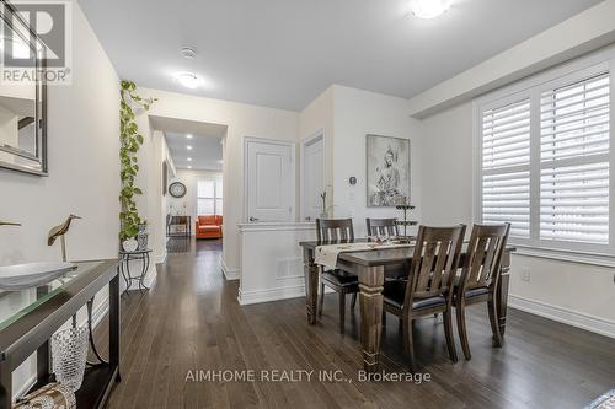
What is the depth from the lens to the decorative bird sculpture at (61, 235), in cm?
168.6
